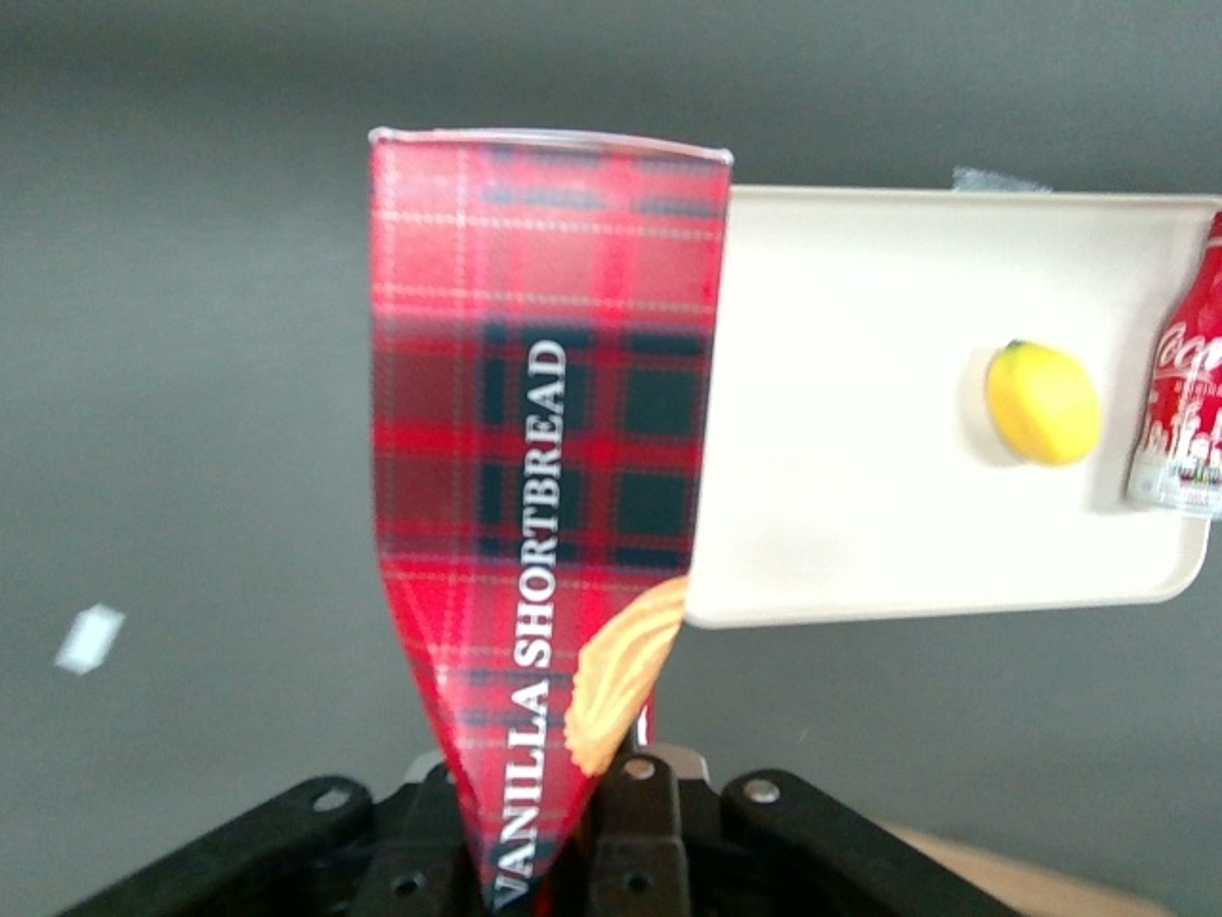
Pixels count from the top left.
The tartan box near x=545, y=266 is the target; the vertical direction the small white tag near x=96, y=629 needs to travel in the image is up.
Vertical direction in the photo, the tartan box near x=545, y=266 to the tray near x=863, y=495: down.
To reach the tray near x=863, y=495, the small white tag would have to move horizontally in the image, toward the right.
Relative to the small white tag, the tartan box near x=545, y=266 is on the right in the image.
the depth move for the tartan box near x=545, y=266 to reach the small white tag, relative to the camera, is farther
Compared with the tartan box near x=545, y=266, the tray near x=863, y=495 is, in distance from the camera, farther.
